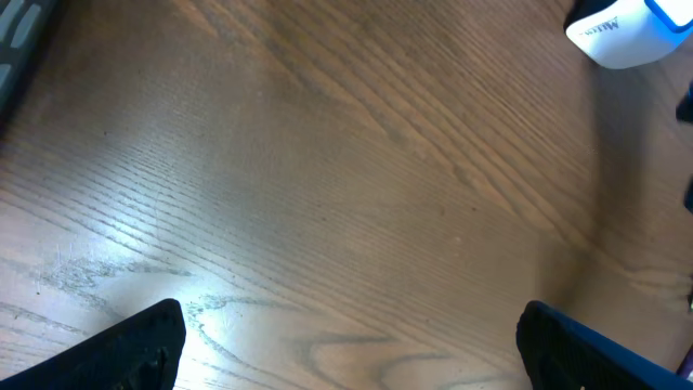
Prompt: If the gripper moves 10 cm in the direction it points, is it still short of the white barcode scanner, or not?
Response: yes

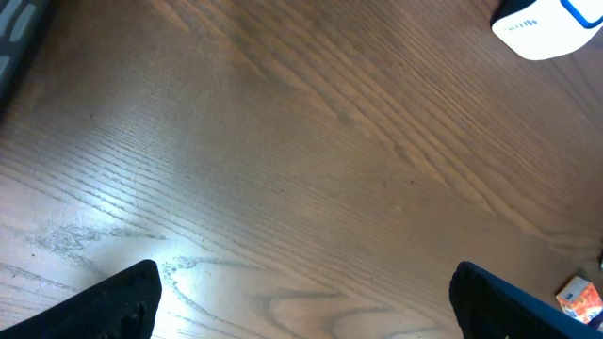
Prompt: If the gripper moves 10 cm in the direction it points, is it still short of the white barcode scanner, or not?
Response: yes

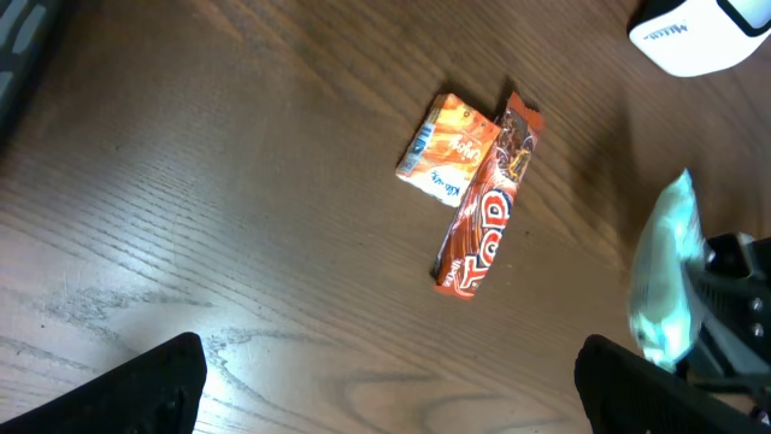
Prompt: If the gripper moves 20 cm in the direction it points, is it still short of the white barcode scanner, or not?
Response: yes

